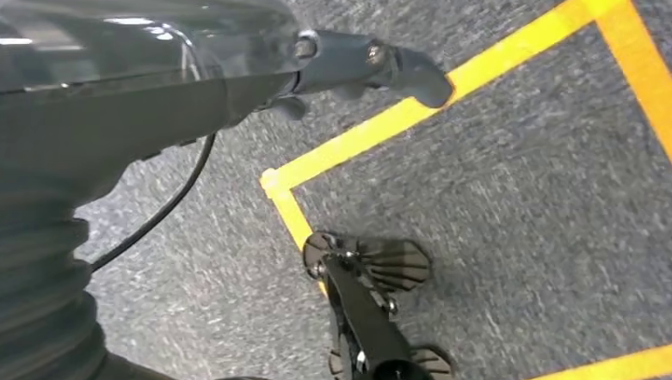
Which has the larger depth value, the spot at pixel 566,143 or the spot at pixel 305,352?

In this photo, of the spot at pixel 566,143 and the spot at pixel 305,352, the more distant one is the spot at pixel 305,352.

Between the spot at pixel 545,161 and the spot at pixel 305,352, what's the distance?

Between the spot at pixel 545,161 and the spot at pixel 305,352, the distance is 58 cm.

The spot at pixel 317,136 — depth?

The camera is separated from the spot at pixel 317,136 by 67 cm.

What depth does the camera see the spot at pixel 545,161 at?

Relative to the camera, the spot at pixel 545,161 sits at a depth of 59 cm.

